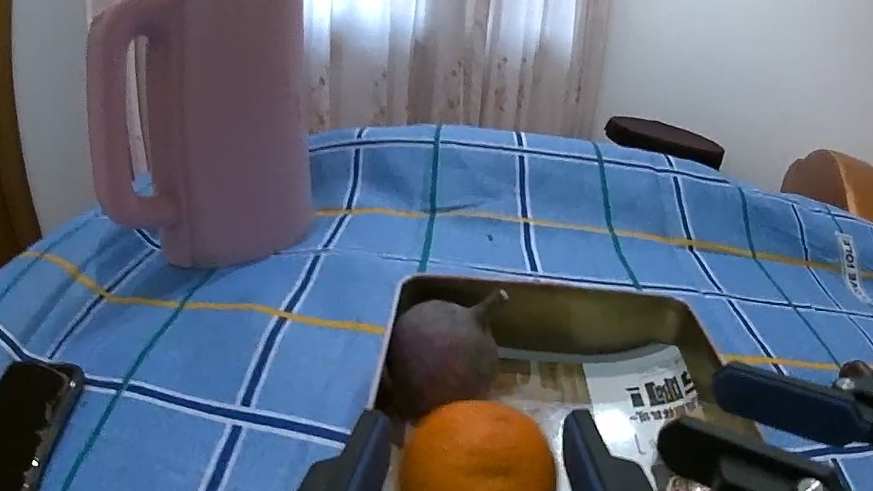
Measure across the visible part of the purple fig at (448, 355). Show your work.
Physical span ≈ 4.7 cm
Edges: (387, 349), (499, 361)
Apparent span = √((499 − 387)² + (361 − 349)²) = 113 px
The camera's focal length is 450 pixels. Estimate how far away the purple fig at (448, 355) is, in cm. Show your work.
Depth = focal length × physical span ÷ apparent span = 450 × 4.7 ÷ 113 = 18.7 cm
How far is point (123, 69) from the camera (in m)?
0.172
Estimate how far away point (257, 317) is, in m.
0.241
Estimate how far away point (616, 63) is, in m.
2.201
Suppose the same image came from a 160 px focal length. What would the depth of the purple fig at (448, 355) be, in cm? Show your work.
Depth = focal length × physical span ÷ apparent span = 160 × 4.7 ÷ 113 = 6.7 cm
